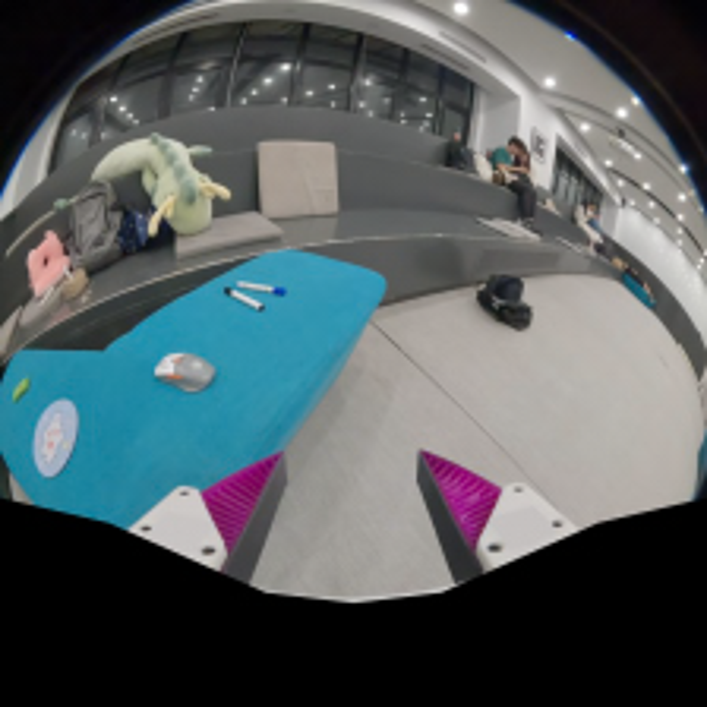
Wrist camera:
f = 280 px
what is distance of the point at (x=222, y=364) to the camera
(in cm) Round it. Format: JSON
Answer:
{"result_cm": 47}
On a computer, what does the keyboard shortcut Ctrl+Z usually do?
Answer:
Undoes the last action.
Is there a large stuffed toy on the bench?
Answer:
Yes, there is.
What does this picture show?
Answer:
A gripper is held beside a table with a few small items on it, in a room with long tiered seating, a big plush toy, bags and a few people in the background.
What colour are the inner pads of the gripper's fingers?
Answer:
They are bright magenta.
